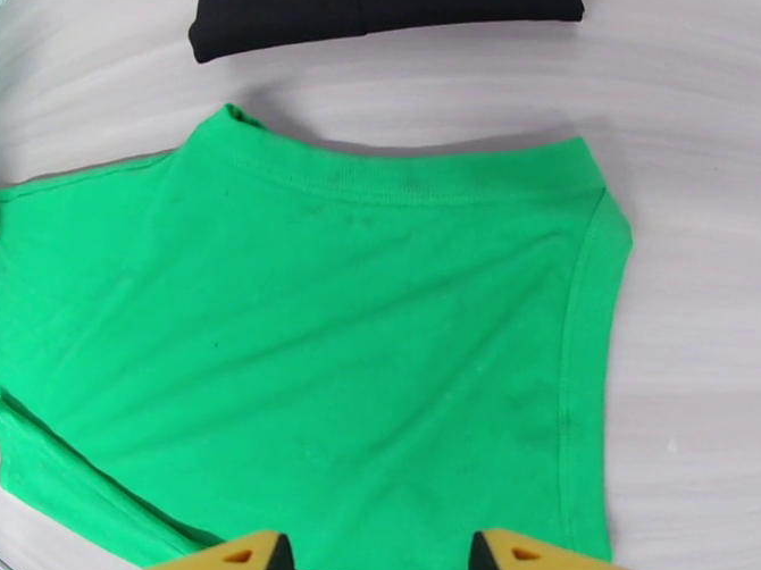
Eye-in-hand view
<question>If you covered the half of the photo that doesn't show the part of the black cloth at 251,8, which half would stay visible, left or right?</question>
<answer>Left.</answer>
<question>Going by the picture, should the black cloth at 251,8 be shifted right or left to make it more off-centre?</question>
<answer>Left.</answer>
